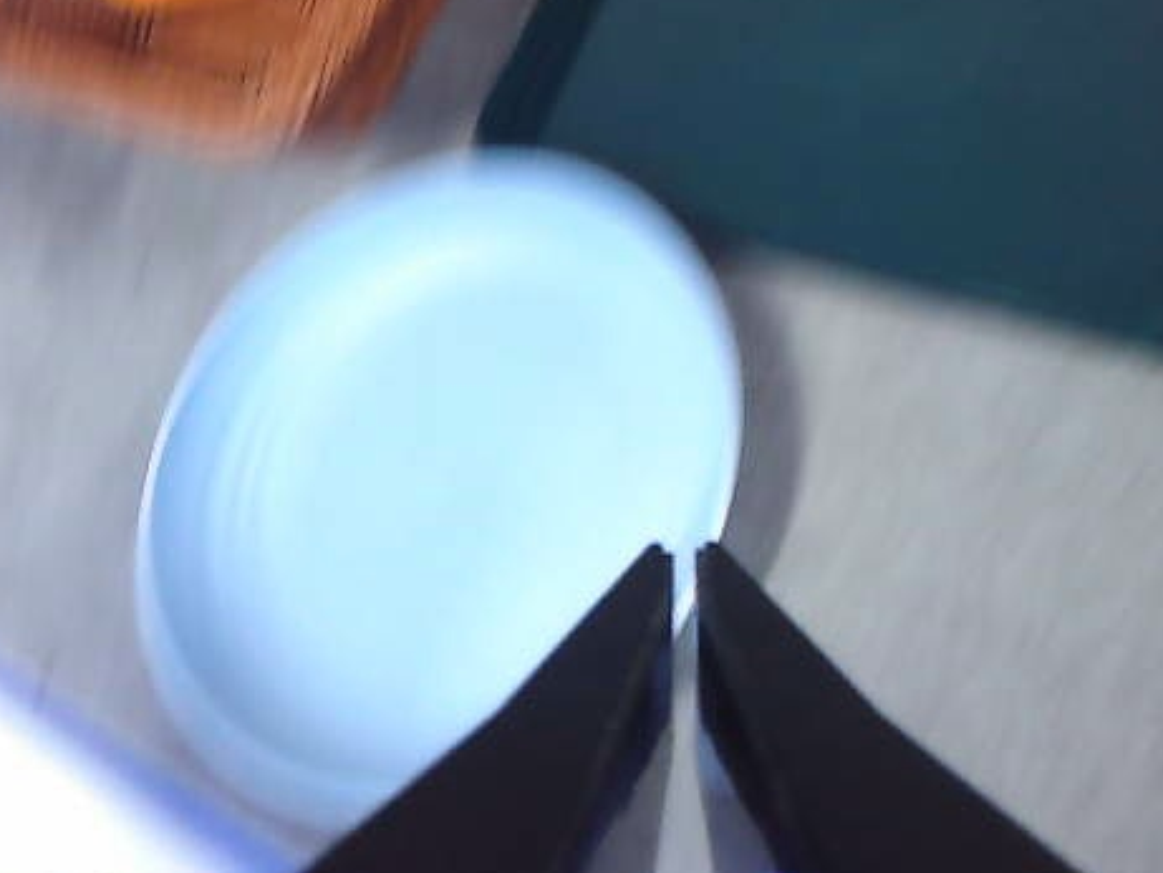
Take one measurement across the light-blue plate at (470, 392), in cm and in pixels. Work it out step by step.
Real span ≈ 21.4 cm
Edges: (141, 636), (714, 287)
Apparent span = sqrt((714 - 141)^2 + (636 - 287)^2) = 671 px
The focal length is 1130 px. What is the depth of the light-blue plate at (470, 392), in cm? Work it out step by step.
Depth = focal length * real span / apparent span = 1130 * 21.4 / 671 = 36.0 cm
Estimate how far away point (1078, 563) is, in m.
0.29
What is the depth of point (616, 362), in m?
0.36
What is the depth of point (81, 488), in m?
0.41
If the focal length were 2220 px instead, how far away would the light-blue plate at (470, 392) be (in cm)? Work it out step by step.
Depth = focal length * real span / apparent span = 2220 * 21.4 / 671 = 70.8 cm
